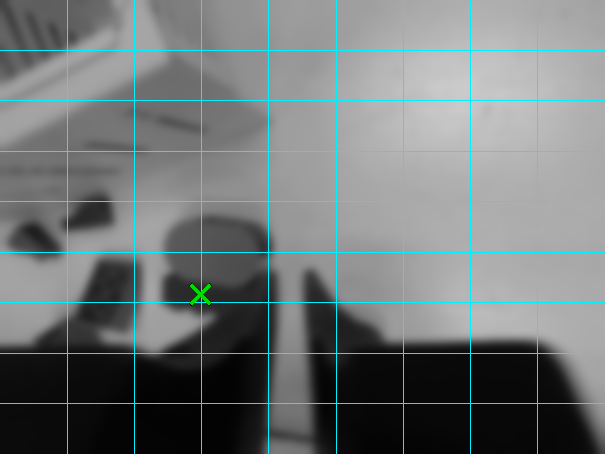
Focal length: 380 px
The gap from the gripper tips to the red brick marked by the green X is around 10.8 centimetres.
